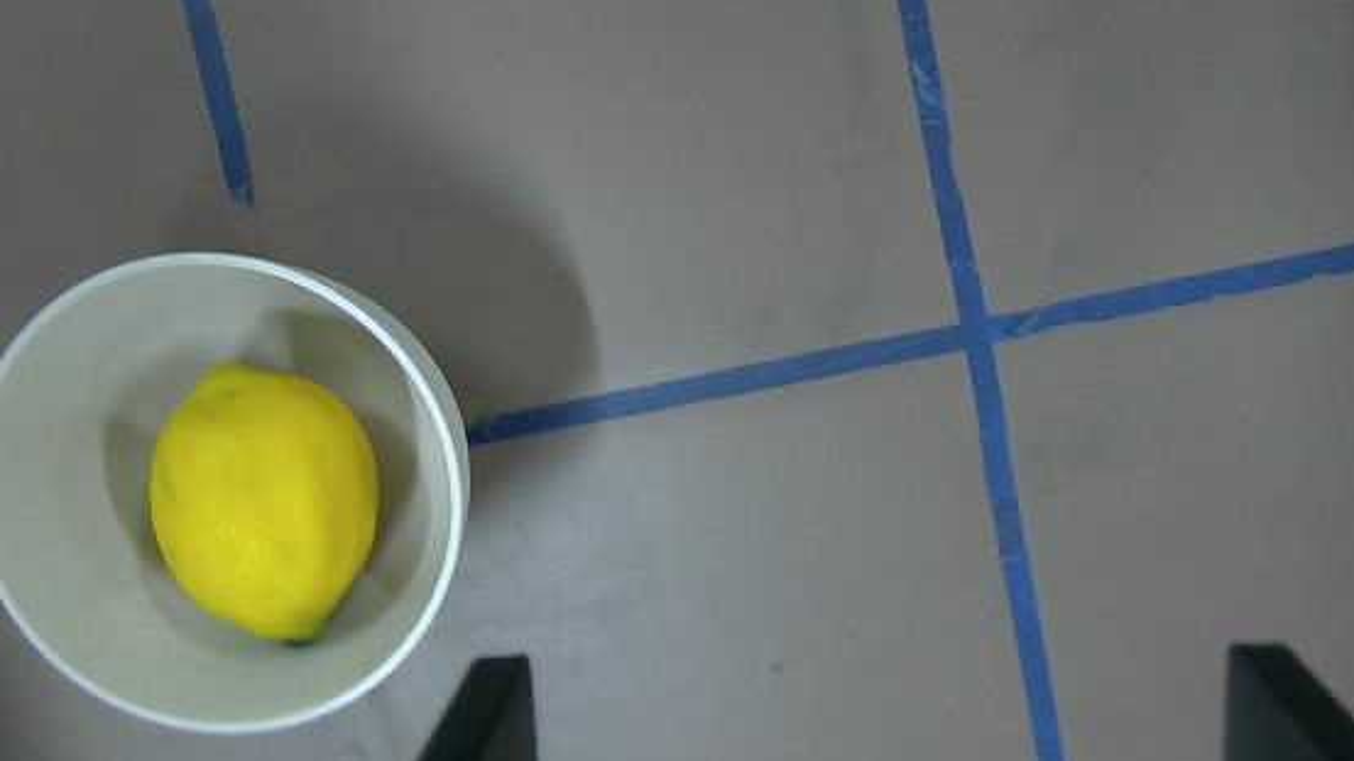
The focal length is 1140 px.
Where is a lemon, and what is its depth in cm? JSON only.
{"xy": [265, 500], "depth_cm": 35.7}
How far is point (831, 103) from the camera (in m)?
0.40
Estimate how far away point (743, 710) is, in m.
0.42
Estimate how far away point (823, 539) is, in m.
0.42
